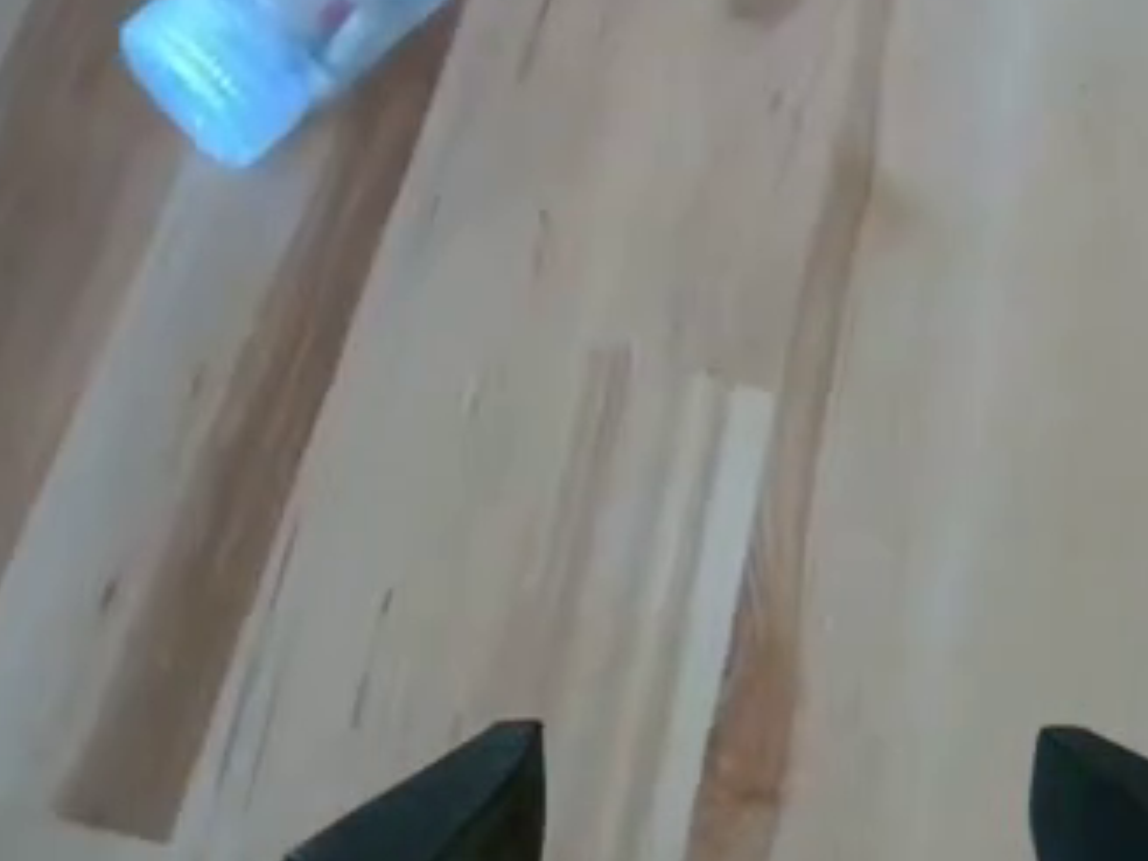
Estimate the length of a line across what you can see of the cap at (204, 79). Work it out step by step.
Real size ≈ 3.0 cm
Endpoints: (168, 116), (272, 12)
Size in the image = √((272 - 168)² + (116 - 12)²) = 147 px
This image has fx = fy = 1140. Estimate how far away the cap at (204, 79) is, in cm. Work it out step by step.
Distance from the camera = focal length × real size / size in the image = 1140 × 3.0 / 147 = 23.3 cm
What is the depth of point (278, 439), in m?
0.223
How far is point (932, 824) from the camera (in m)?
0.216
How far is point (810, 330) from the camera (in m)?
0.245
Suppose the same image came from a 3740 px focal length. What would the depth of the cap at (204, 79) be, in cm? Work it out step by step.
Distance from the camera = focal length × real size / size in the image = 3740 × 3.0 / 147 = 76.3 cm
